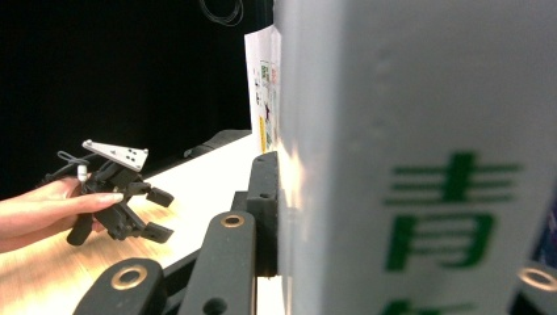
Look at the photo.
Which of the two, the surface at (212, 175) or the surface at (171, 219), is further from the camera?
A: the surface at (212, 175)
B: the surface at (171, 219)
A

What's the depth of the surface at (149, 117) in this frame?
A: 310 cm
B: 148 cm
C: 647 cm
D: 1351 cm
B

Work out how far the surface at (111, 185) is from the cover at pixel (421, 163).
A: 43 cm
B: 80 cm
A

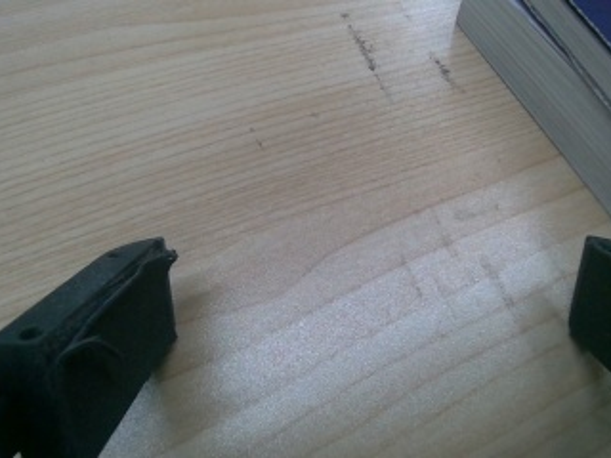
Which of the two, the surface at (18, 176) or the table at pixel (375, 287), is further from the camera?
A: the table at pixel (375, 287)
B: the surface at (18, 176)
B

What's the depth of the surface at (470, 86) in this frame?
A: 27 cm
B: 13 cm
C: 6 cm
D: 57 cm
B

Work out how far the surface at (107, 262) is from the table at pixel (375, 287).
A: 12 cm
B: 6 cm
B

